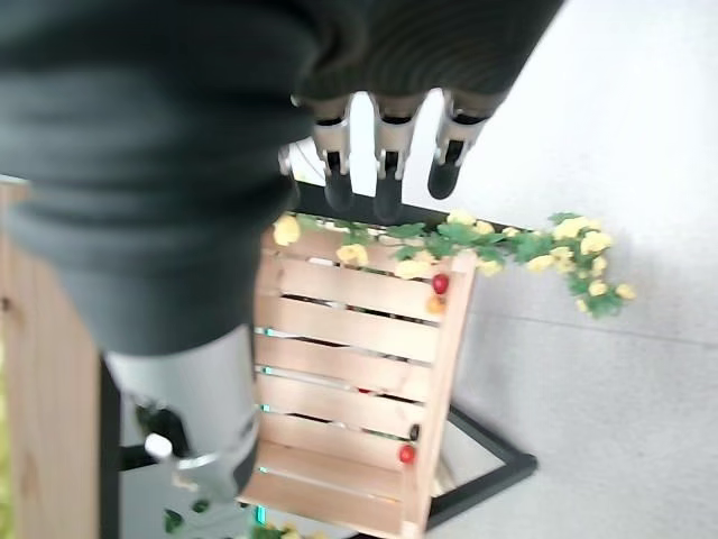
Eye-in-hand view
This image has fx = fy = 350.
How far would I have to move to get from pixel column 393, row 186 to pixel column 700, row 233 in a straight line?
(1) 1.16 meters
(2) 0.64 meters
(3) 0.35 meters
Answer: (2) 0.64 meters
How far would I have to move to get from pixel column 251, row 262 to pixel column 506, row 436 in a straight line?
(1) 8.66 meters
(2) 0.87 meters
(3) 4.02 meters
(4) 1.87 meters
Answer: (2) 0.87 meters
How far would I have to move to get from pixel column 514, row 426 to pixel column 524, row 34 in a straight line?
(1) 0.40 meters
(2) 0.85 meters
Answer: (2) 0.85 meters
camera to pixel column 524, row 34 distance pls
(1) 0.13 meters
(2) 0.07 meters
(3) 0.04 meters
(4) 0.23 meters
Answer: (2) 0.07 meters
